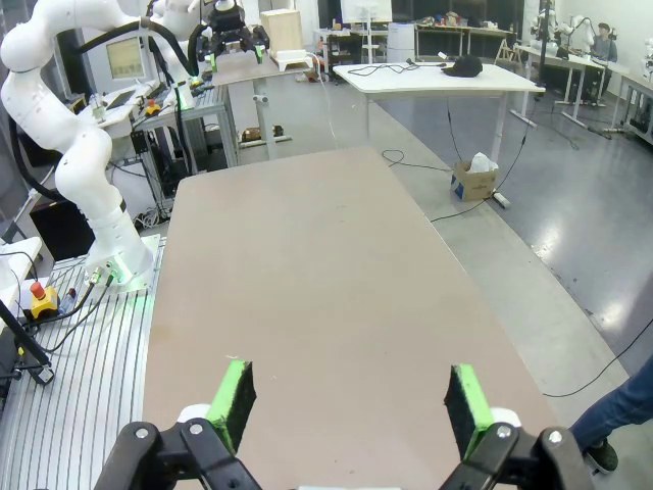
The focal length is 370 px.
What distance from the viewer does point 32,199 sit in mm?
3489

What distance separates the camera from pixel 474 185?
225.8 cm

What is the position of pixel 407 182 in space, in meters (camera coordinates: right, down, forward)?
(0.596, -0.567, 2.613)

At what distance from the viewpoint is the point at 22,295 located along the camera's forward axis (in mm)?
879

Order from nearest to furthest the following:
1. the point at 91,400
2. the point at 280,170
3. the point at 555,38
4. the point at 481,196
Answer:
the point at 91,400
the point at 280,170
the point at 481,196
the point at 555,38

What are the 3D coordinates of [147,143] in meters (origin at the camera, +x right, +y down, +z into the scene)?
(-1.266, -0.816, 2.277)

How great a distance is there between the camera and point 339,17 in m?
4.650

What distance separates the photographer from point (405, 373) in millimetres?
524

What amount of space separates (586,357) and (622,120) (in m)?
4.293

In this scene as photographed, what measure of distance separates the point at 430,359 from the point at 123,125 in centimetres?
246.5

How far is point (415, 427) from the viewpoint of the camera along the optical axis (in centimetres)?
45.7

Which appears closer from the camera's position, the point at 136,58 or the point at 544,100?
the point at 136,58

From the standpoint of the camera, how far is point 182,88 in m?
2.126

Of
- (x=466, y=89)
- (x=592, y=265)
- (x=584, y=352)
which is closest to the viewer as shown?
(x=584, y=352)

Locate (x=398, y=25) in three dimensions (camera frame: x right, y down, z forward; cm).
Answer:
(98.6, -322.5, 425.2)

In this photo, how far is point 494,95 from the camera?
5.655ft

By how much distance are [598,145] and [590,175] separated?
94.1 cm

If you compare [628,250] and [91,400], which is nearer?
[91,400]

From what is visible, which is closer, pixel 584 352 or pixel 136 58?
pixel 584 352

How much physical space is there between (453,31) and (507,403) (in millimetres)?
6500

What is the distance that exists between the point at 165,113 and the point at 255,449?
7.416ft

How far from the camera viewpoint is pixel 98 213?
0.784 metres

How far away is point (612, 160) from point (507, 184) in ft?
5.452
